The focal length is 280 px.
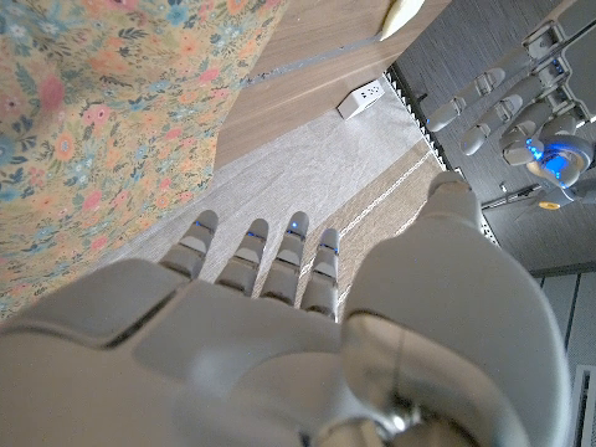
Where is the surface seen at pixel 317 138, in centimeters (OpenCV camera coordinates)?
(5.5, -21.5, 76.2)

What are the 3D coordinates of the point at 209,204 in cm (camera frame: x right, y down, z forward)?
(-17.9, -3.6, 57.7)

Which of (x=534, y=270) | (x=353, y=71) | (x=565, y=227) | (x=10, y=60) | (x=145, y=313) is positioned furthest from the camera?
(x=534, y=270)

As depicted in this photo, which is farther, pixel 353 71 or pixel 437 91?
pixel 437 91

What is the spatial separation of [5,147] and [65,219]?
112 millimetres

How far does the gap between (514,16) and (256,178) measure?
1695 millimetres

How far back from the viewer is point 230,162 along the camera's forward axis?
0.622 metres

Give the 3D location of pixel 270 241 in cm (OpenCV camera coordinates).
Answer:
(-6.0, 3.7, 61.2)

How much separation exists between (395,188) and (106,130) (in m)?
0.748

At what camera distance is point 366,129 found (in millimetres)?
868

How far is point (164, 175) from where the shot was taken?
0.431 meters

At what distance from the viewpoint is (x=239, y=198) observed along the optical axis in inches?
23.93

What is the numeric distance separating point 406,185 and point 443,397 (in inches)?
35.14

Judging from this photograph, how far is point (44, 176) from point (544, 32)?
1.324 ft

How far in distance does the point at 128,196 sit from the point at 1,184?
6.67 inches

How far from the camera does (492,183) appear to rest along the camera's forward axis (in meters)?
1.815

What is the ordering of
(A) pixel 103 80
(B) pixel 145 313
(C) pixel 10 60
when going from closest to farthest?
1. (B) pixel 145 313
2. (C) pixel 10 60
3. (A) pixel 103 80

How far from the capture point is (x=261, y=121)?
52.8 cm

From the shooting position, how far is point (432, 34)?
5.600 feet

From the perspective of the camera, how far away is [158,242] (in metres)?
0.520

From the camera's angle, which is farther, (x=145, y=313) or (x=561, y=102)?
(x=561, y=102)

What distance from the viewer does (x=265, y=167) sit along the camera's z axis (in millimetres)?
659

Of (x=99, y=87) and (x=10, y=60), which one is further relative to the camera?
(x=99, y=87)
